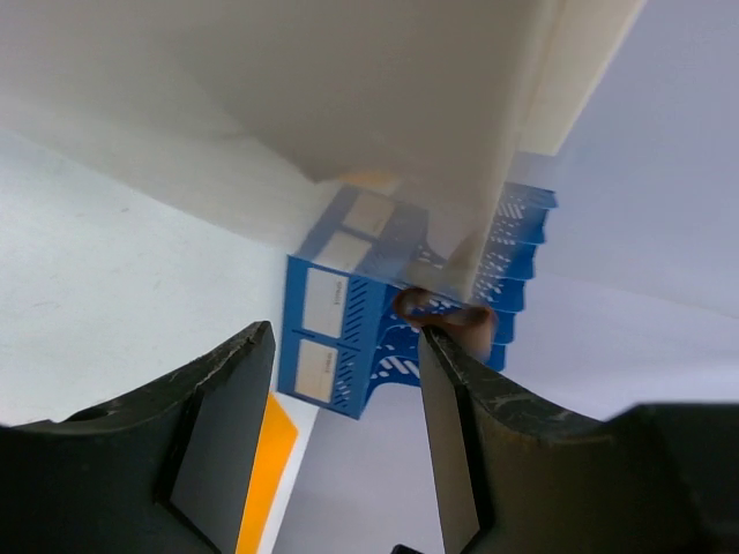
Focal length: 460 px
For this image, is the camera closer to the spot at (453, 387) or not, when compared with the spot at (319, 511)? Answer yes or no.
Yes
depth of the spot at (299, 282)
57.0 centimeters
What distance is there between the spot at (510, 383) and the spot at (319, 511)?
93.4 centimeters
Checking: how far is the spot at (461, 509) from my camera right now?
8.9 centimeters
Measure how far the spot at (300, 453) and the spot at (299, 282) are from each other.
42.4 centimeters
